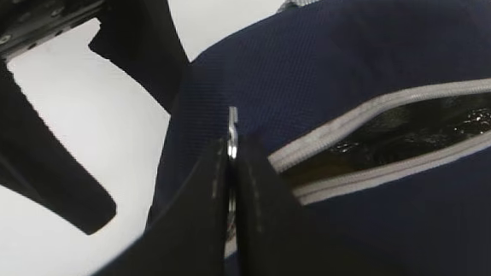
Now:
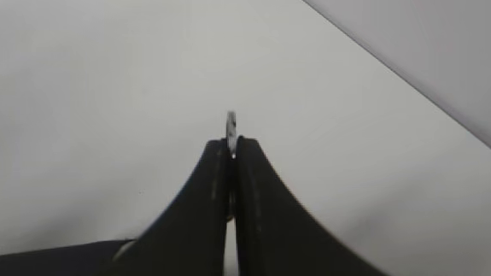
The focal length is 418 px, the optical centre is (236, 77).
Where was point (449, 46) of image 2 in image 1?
out of view
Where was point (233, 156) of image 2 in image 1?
on the gripper
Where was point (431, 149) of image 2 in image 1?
out of view
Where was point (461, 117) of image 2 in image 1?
out of view
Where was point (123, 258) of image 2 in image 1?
on the gripper
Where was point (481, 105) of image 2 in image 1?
out of view
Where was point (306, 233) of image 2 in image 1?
on the gripper
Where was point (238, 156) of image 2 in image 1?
on the gripper
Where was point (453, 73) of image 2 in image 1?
out of view
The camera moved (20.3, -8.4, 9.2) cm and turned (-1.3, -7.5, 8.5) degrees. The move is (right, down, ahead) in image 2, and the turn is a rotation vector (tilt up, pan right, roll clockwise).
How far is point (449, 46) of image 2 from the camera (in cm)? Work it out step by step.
In image 1: out of view, so can't triangulate
Depth by eye ≈ 31.3 cm
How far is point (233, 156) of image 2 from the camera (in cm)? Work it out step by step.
In image 1: it moves with the camera, so can't triangulate
Depth by eye ≈ 10.4 cm
